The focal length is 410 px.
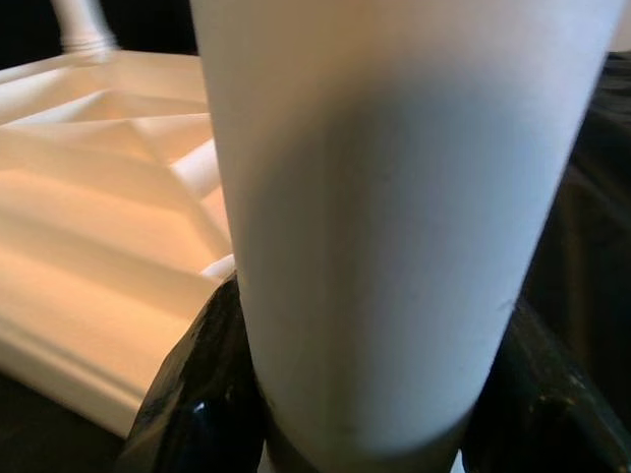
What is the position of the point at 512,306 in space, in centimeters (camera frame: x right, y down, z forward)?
(2.7, 1.0, 5.7)

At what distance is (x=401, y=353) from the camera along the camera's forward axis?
5.1 centimetres

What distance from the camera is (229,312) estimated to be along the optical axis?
6.9cm

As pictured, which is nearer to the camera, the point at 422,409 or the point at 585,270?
the point at 422,409

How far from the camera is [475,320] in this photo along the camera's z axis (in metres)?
0.053

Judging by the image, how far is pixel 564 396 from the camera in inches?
2.22

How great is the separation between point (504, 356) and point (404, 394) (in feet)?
0.059

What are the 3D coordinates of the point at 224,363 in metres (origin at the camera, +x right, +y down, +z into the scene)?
(-0.014, 0.019, 0.061)

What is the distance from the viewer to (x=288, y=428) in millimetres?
63

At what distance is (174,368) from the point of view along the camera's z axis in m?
0.062

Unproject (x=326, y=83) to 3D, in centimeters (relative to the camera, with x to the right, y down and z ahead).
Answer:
(0.1, -1.6, 4.4)

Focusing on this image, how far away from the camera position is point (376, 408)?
54mm

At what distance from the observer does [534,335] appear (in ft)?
0.205

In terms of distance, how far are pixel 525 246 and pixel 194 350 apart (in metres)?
0.049

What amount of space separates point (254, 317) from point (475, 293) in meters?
0.030

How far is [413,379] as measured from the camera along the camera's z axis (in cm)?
5.3

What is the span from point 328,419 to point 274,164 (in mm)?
35

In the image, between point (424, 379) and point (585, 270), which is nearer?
point (424, 379)
